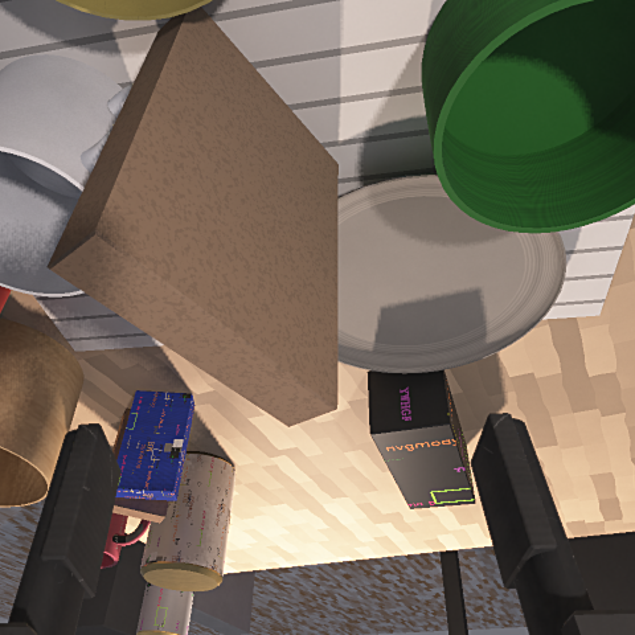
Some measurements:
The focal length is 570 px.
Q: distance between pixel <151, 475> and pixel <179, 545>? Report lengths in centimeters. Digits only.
10.2

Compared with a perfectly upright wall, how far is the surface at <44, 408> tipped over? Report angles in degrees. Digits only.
2

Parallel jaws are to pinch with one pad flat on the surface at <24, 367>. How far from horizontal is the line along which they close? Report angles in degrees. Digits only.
2

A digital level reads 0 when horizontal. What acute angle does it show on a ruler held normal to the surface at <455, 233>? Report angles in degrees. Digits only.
90

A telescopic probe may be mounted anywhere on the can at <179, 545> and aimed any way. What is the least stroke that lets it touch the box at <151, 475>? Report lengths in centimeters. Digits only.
8.2

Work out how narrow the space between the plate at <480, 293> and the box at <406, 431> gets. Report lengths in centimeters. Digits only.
0.7

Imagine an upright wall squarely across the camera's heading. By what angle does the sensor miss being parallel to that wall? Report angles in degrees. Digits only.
41

